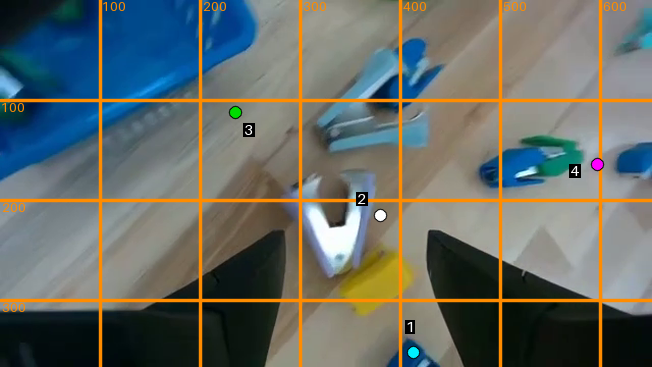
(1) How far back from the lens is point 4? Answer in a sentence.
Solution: It's about 9.8 inches away.
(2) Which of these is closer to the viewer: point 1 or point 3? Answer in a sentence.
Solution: Point 3 is nearer.
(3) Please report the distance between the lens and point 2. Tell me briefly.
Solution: Close to 7.5 inches.
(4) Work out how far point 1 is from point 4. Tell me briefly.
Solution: Roughly 8.0 inches in a straight line.
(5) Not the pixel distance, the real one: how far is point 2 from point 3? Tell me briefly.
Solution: Approximately 3.8 inches.
